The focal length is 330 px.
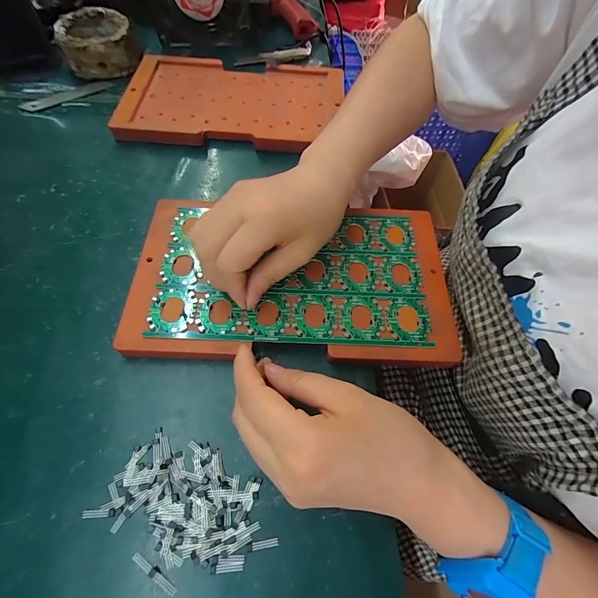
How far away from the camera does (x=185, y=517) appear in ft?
0.629

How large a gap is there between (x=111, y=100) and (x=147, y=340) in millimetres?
313

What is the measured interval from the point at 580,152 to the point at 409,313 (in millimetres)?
131

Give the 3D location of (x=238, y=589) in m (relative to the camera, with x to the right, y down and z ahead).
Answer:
(-0.032, 0.155, 0.179)

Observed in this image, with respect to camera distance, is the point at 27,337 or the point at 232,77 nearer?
the point at 27,337

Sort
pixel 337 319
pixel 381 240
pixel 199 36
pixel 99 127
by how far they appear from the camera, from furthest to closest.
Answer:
pixel 199 36
pixel 99 127
pixel 381 240
pixel 337 319

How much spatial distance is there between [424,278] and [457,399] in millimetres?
108

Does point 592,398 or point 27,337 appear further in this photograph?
point 27,337

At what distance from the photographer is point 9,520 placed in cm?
18.7

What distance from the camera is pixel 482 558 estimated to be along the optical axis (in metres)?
0.167

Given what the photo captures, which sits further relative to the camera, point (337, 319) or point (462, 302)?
point (337, 319)

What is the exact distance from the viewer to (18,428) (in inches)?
8.27

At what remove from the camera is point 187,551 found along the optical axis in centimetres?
18.5

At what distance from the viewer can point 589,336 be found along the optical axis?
6.05 inches

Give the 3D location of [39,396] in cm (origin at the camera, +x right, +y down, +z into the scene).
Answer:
(-17.2, 6.5, 22.1)

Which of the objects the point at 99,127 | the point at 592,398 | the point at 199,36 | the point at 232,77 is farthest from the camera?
the point at 199,36

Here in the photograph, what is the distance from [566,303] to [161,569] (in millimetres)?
253

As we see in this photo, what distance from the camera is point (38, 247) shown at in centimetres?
27.6

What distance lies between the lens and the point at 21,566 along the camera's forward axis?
7.00 inches

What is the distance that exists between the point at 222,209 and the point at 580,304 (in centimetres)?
20.1

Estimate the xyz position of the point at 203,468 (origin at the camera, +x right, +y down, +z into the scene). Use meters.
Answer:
(-0.059, 0.104, 0.205)

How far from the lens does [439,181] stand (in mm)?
1159

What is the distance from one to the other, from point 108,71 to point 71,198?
194 millimetres
